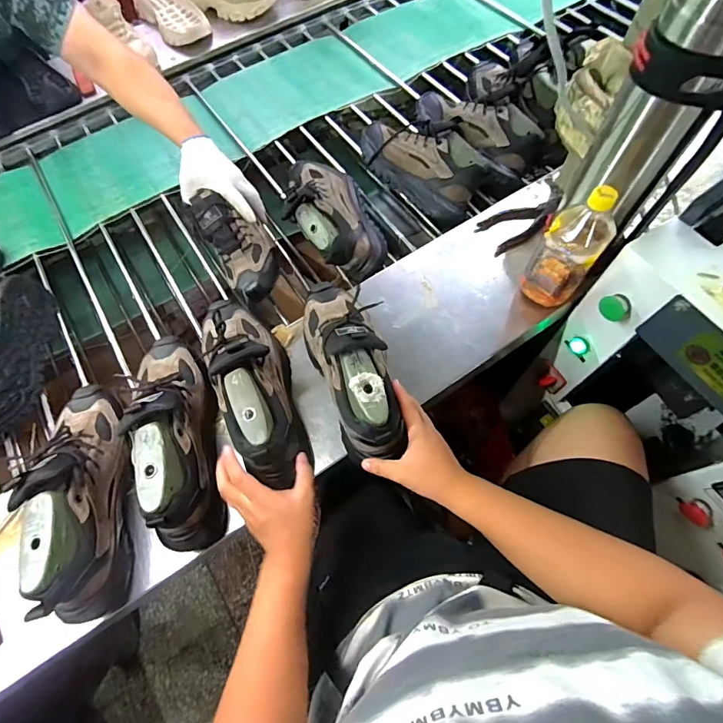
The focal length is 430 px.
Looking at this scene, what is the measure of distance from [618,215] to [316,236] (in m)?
0.47

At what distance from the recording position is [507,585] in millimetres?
512

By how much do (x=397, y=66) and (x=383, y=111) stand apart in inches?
9.89

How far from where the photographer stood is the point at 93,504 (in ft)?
1.69

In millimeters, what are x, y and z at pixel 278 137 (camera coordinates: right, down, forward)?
(-199, -533, 1000)

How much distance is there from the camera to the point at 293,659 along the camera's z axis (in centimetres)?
45.4

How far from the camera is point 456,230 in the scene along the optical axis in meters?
0.83

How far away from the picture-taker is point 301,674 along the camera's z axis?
458 mm

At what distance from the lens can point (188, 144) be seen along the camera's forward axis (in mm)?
786

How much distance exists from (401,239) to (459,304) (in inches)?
7.75

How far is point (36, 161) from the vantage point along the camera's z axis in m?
1.02

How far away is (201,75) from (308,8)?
416 mm

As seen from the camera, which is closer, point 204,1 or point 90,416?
point 90,416

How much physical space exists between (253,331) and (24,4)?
75.1 cm

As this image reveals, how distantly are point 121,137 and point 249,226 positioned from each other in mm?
565

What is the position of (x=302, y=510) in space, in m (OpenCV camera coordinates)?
(-0.072, 0.176, 0.508)

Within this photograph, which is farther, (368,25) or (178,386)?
(368,25)

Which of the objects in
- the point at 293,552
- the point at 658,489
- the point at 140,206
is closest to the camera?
the point at 293,552

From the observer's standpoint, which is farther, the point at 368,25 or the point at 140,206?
the point at 368,25

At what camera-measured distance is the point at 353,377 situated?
20.66 inches

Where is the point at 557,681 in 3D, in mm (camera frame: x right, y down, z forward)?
(123, 203, 282)

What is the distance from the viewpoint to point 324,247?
73.2 cm

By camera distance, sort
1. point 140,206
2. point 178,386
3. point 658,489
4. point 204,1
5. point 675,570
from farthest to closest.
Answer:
point 204,1, point 140,206, point 658,489, point 178,386, point 675,570
